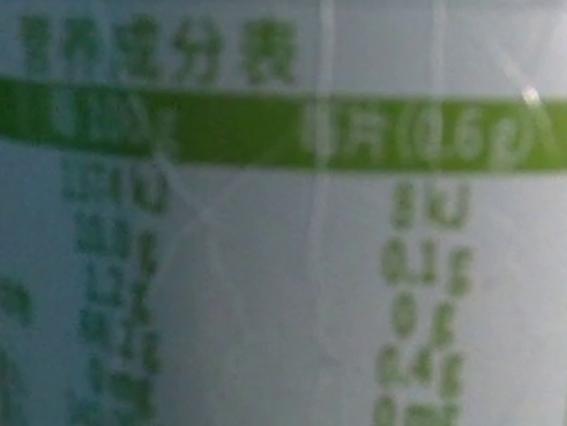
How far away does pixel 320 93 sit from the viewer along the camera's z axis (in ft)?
0.141

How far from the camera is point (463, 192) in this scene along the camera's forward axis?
0.143 feet

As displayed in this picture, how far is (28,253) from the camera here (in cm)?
5.1

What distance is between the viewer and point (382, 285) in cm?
4.4

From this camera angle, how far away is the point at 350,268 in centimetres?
4.4

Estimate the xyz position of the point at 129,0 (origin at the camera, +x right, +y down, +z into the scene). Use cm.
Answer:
(-0.9, -1.3, 4.4)

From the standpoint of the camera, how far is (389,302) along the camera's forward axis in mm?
44

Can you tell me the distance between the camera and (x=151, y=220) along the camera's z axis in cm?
4.6

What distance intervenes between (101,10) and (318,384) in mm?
27

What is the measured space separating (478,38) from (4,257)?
0.036 metres

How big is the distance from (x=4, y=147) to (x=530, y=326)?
37mm

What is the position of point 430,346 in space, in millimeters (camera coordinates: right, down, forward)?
(9, 8, 45)

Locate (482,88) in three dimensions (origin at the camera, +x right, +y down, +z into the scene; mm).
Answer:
(12, -7, 43)

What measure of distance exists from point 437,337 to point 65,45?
3.0cm

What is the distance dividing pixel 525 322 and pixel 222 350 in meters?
0.019

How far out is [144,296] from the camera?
4.7 cm

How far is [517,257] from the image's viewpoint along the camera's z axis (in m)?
0.044

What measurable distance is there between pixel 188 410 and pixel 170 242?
0.43 inches
